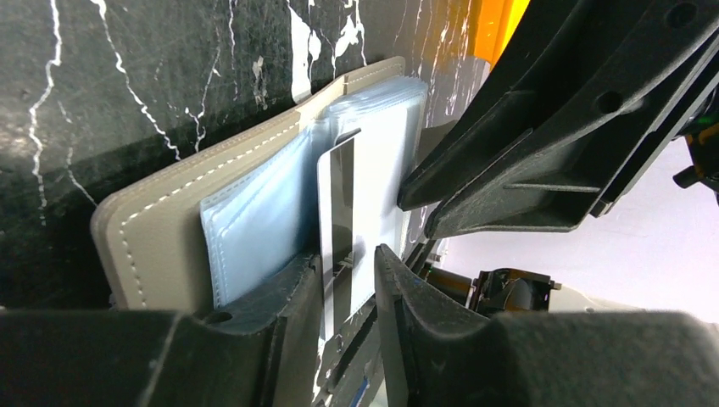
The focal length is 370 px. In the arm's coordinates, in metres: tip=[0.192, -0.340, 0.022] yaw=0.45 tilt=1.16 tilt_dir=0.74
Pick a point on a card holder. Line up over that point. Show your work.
Card holder: at (146, 225)
Where the gripper would land: (346, 250)
Gap right in the image ≈ -0.069 m
Gap up in the image ≈ 0.059 m
Image right, in the arm's axes = (cos(yaw), sin(yaw)) = (cos(0.45), sin(0.45)) = (0.900, 0.435)
Image up, in the arm's axes = (-sin(yaw), cos(yaw)) = (-0.435, 0.900)
Move = gap right * image right + gap up * image up = -0.069 * (0.900, 0.435) + 0.059 * (-0.435, 0.900) = (-0.088, 0.023) m
Target = tip + move = (0.192, -0.340) + (-0.088, 0.023) = (0.104, -0.317) m
Length of the move = sqrt((-0.088)^2 + 0.023^2) = 0.091 m
Already lined up (within 0.02 m)? 0.091 >= 0.02, so no
